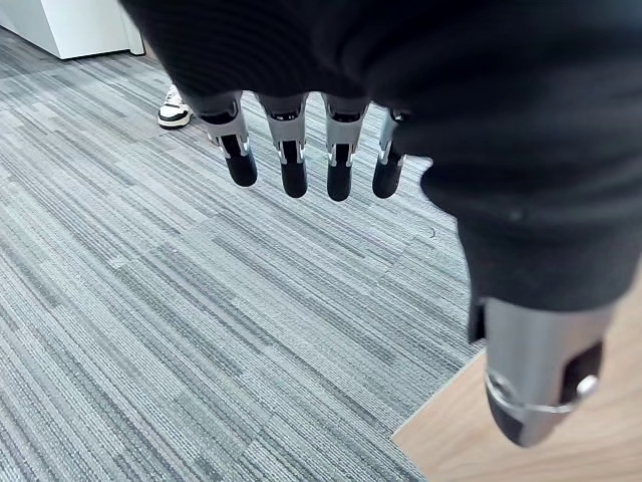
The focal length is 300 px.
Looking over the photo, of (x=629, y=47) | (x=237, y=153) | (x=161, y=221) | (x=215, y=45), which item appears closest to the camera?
(x=629, y=47)

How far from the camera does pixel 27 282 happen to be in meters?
0.61

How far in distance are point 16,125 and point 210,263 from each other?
924 mm

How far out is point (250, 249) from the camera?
0.77 metres

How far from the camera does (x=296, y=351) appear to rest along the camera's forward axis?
1.958 feet

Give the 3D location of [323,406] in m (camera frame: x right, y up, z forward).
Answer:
(-0.009, -0.278, 0.535)

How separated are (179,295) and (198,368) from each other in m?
0.17

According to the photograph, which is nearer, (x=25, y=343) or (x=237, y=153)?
(x=237, y=153)

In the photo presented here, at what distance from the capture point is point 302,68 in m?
0.07

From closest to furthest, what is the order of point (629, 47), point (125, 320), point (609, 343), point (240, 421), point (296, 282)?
point (629, 47) < point (609, 343) < point (240, 421) < point (125, 320) < point (296, 282)

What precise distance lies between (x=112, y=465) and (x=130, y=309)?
271mm

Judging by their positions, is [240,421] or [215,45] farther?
[240,421]

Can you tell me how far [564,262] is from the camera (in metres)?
0.05

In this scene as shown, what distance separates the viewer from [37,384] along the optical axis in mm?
488

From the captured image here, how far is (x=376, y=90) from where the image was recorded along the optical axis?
53mm

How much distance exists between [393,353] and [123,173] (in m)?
0.91

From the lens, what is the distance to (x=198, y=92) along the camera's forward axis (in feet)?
0.24

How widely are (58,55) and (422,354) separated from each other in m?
1.94

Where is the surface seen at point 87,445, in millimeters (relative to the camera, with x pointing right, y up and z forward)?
(-359, -292, 445)

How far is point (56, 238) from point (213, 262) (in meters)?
0.37

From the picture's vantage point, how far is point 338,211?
920mm

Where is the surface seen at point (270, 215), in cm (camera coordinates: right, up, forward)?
(-16.7, 9.8, 86.4)

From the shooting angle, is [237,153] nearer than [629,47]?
No
